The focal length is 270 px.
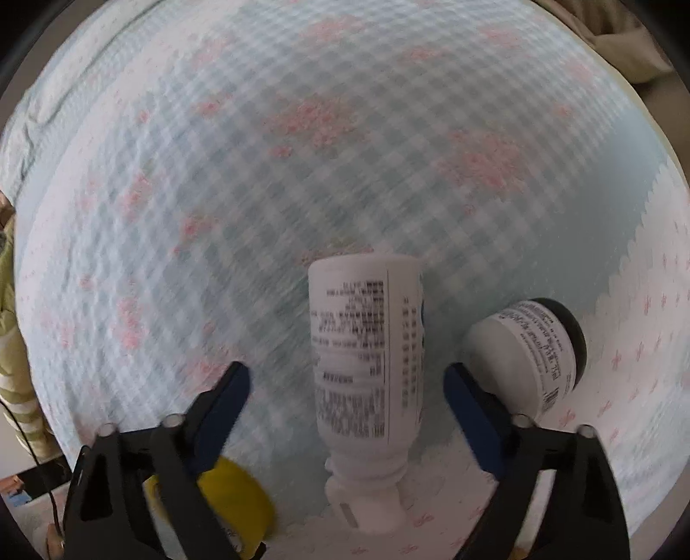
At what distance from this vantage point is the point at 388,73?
123 mm

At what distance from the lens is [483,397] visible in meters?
0.08

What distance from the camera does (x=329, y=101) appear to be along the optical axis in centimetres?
12.7

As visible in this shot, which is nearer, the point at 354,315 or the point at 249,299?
the point at 354,315

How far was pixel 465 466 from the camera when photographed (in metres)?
0.12

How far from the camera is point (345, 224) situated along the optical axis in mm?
127

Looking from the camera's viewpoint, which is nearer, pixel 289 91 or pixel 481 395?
pixel 481 395

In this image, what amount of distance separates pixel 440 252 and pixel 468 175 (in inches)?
1.84

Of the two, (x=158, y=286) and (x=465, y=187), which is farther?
(x=158, y=286)

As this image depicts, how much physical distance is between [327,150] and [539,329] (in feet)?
0.44

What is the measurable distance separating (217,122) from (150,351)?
17.1cm

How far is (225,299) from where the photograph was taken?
0.14 m

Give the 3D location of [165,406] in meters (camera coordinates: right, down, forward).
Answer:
(-0.134, 0.087, 0.151)

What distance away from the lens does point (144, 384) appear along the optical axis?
0.15 m

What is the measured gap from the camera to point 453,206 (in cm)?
12.1

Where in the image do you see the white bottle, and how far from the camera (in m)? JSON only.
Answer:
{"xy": [367, 362], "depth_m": 0.097}

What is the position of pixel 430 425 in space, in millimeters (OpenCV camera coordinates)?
(45, 72, 123)

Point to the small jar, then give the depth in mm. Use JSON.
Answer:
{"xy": [531, 353], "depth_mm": 84}

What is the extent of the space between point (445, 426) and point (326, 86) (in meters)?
0.21
